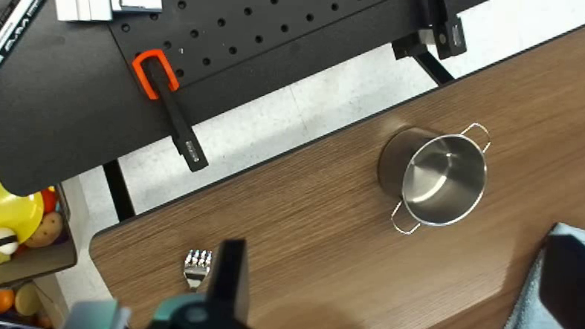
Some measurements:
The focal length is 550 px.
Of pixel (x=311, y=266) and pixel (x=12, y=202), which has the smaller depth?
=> pixel (x=311, y=266)
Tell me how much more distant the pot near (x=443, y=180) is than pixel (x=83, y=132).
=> 5.7 inches
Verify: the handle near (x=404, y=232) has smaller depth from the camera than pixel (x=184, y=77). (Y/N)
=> N
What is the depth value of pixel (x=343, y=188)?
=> 24.1 inches
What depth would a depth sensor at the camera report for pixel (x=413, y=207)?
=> 24.9 inches
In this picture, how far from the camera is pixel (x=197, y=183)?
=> 53.0 inches
